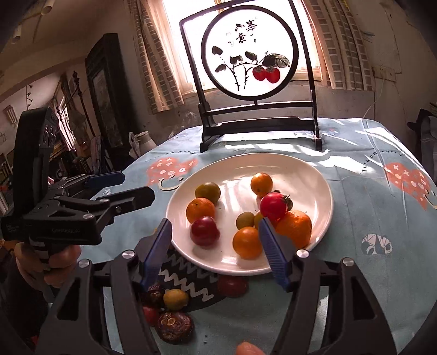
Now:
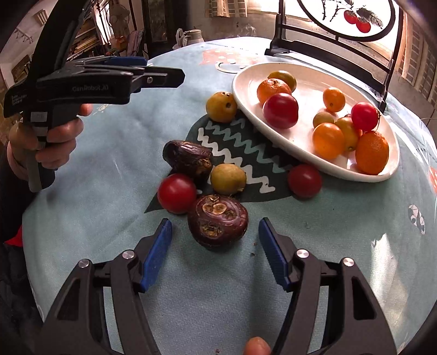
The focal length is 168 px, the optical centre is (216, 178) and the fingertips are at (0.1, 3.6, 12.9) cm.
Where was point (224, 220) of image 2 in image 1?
[175, 328]
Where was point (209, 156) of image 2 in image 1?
[157, 288]
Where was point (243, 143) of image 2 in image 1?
[185, 265]
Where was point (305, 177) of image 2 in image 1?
[230, 285]
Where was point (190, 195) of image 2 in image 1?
[154, 314]
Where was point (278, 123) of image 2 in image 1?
[205, 243]
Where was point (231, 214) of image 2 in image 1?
[179, 323]
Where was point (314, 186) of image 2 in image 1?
[239, 289]
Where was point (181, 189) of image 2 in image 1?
[147, 311]
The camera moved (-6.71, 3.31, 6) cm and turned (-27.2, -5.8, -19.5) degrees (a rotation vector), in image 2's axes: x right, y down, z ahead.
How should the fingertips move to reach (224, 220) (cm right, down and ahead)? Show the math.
Same point in image 1: (175, 328)
Lens distortion: too large to triangulate
Depth by eye ≈ 10.7 cm
Right of the camera = (x − centre x) × depth / focal length = (224 − 216) × 10.7 / 168 = 0.5 cm
Down from the camera = (y − centre y) × depth / focal length = (220 − 178) × 10.7 / 168 = 2.7 cm
From the fingertips = (right, down, depth) − fingertips = (0.5, 2.7, 10.7) − (0.1, 3.6, 12.9) = (0.4, -0.9, -2.2) cm
Is that point where the fingertips would close? maybe
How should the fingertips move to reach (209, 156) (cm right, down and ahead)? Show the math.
Same point in image 1: (157, 288)
Lens distortion: too large to triangulate
Depth by eye ≈ 13.5 cm
Right of the camera = (x − centre x) × depth / focal length = (209 − 216) × 13.5 / 168 = -0.6 cm
Down from the camera = (y − centre y) × depth / focal length = (156 − 178) × 13.5 / 168 = -1.8 cm
From the fingertips = (right, down, depth) − fingertips = (-0.6, -1.8, 13.5) − (0.1, 3.6, 12.9) = (-0.7, -5.4, 0.6) cm
Is that point where the fingertips would close? no
